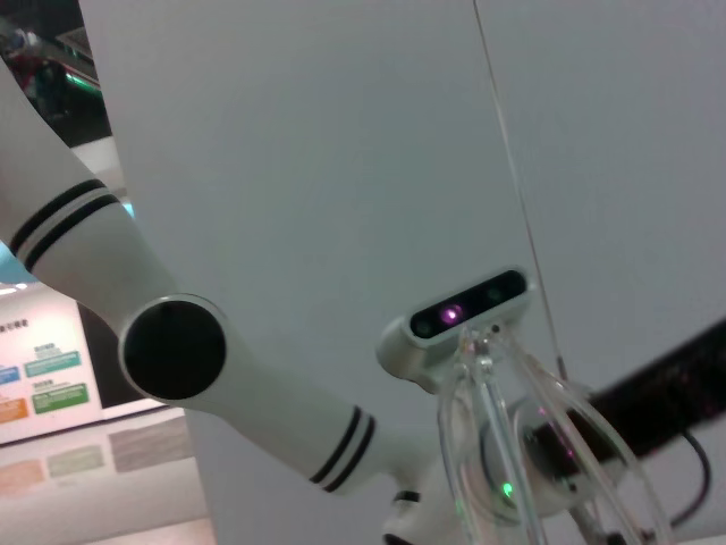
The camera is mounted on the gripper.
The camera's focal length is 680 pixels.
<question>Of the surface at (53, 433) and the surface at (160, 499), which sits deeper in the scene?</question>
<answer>surface at (53, 433)</answer>
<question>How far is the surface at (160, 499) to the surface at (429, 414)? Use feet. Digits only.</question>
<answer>13.0</answer>
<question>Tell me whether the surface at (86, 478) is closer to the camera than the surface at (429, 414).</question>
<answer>no</answer>
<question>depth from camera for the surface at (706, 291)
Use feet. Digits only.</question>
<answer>2.2</answer>
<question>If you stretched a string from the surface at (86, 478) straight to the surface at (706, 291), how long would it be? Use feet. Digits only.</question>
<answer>16.6</answer>
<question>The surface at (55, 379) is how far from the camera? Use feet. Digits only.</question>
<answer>19.1</answer>
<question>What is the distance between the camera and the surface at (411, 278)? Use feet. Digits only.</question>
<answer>2.2</answer>
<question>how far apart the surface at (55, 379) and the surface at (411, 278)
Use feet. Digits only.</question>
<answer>19.2</answer>
